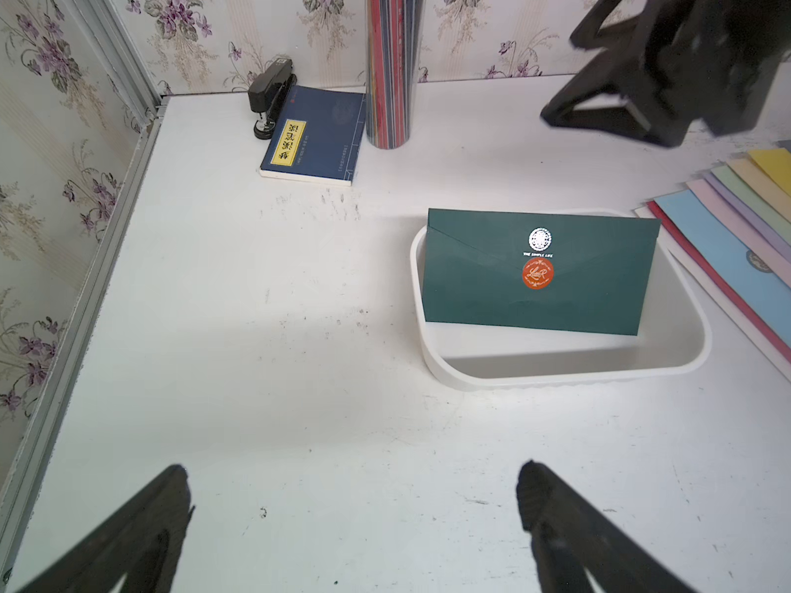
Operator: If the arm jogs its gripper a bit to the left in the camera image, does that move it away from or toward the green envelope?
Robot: away from
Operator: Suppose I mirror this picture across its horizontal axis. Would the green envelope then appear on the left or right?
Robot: right
